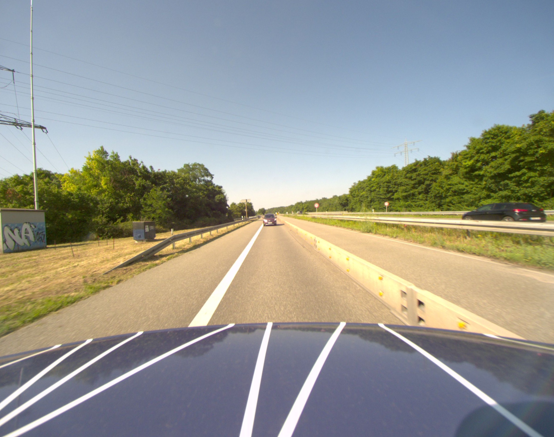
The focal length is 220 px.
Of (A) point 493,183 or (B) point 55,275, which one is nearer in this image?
(B) point 55,275

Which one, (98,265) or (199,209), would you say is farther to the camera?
(199,209)

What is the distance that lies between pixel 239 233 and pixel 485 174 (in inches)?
1124

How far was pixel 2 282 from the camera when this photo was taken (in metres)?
6.18

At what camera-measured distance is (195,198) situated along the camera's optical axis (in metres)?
34.3

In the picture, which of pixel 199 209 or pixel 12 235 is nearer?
pixel 12 235

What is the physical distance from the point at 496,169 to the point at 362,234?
19.6 meters

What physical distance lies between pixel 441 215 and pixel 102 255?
35.2 m

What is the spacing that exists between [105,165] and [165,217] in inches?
386

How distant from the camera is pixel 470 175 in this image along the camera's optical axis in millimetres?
26758

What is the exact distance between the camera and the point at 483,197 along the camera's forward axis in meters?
25.8

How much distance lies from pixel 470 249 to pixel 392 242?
333cm

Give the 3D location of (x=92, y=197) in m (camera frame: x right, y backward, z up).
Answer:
(-20.32, -22.99, 2.30)

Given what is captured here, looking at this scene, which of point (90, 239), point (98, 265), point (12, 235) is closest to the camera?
point (98, 265)

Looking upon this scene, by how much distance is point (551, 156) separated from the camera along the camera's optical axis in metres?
19.4

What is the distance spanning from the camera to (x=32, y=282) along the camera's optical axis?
5.91m

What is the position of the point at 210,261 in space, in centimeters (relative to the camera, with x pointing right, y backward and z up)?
(-243, -775, -155)

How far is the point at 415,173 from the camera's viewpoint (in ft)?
119

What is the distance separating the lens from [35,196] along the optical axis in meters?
18.3

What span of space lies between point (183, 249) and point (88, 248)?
905 centimetres

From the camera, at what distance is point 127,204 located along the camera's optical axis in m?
26.4

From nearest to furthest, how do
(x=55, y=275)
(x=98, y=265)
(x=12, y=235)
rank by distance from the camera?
(x=55, y=275) → (x=98, y=265) → (x=12, y=235)

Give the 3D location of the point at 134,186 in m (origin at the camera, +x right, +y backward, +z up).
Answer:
(-18.35, -27.09, 4.14)
